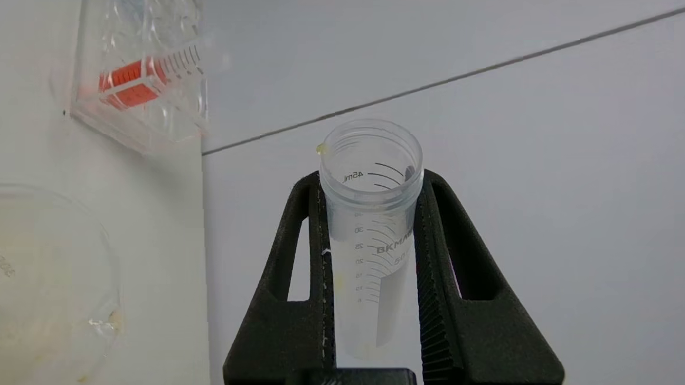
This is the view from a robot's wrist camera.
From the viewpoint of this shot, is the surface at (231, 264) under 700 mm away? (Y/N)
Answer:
Y
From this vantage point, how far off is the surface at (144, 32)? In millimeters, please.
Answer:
337
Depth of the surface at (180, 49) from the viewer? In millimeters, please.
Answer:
282
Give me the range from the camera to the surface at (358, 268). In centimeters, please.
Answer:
16.7
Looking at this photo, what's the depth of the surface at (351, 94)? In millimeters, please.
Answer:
437
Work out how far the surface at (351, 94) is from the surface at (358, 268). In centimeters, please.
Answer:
30.5
